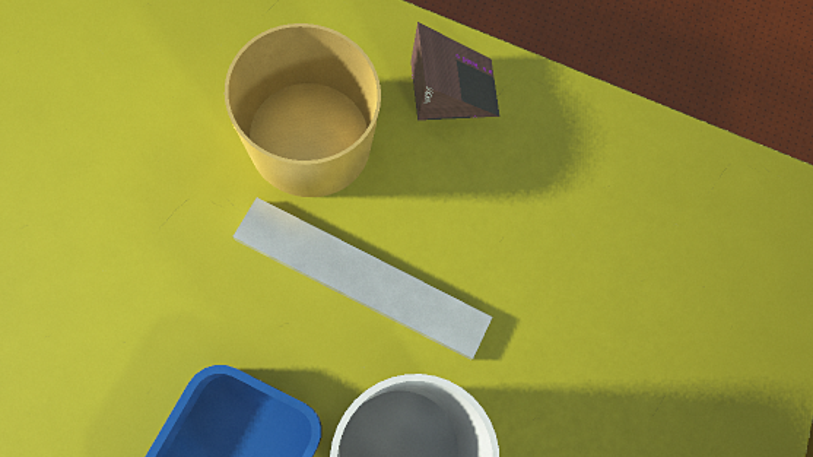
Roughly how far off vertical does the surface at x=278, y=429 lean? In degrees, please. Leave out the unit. 90
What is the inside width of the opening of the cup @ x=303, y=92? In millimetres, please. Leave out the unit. 78
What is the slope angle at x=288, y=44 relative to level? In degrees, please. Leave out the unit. 87
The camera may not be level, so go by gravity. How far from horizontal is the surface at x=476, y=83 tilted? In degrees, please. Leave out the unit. 39
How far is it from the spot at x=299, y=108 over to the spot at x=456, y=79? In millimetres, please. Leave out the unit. 99
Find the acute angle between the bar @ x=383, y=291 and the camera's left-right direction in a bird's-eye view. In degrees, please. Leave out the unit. 27
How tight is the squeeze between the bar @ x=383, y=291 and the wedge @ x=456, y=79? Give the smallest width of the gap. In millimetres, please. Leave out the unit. 96
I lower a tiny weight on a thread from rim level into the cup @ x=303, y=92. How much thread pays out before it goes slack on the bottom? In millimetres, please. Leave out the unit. 55
